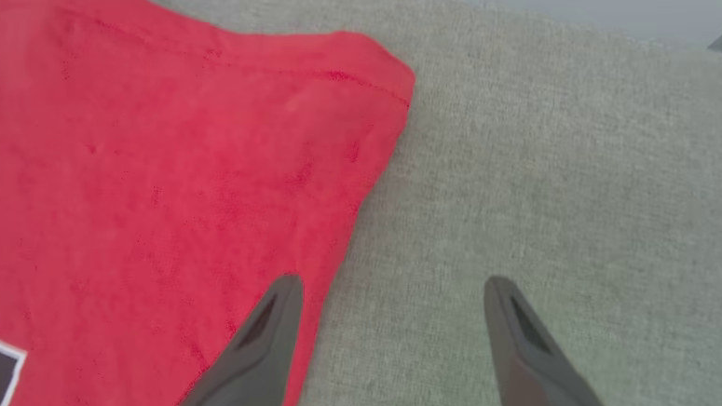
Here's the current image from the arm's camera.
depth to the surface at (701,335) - 15.7 cm
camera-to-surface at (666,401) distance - 15.4 cm
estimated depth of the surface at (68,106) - 18.1 cm
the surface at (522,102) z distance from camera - 17.7 cm
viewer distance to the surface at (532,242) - 16.5 cm
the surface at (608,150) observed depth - 17.2 cm
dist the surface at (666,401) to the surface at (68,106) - 24.7 cm
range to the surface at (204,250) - 16.7 cm
